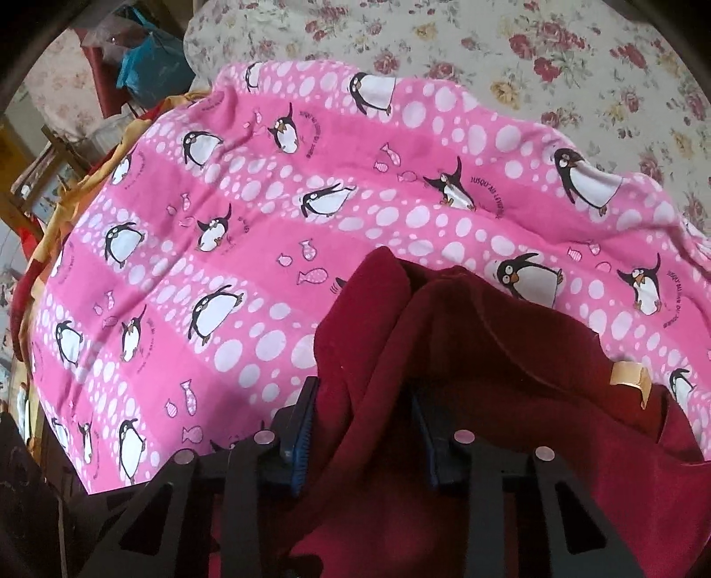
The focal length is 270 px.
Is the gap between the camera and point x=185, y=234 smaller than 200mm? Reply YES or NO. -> NO
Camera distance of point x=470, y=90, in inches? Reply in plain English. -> The depth of point x=470, y=90 is 5.8in.
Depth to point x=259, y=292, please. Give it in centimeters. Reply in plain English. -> The camera sees point x=259, y=292 at a depth of 18.6cm.
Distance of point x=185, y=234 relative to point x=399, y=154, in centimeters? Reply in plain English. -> Point x=185, y=234 lies at a distance from point x=399, y=154 of about 23.1cm.
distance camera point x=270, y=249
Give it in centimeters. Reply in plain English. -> In camera coordinates, point x=270, y=249 has a depth of 21.1cm.
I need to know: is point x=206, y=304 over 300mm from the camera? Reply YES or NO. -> NO
